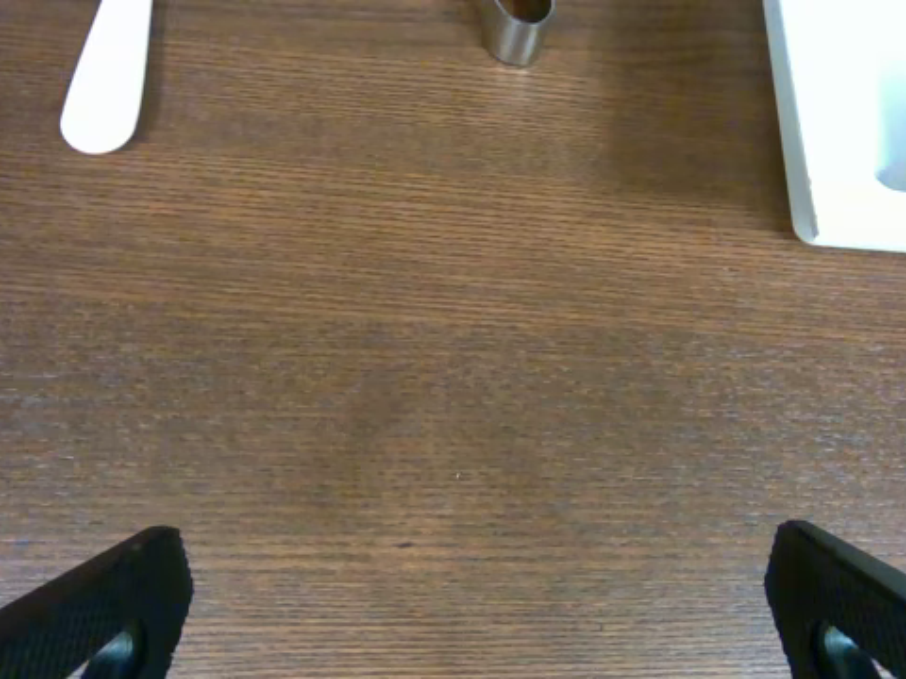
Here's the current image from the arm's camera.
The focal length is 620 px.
- In the left-right direction, how far is the spoon from the fingers?
- 12.0 cm to the left or so.
- Forward distance along the gripper's pointing direction, fingertips to the spoon?
- I'd say 13.3 cm.
- Which way in the onboard image, up or down, gets the tool pointing at the spoon?
- Go up.
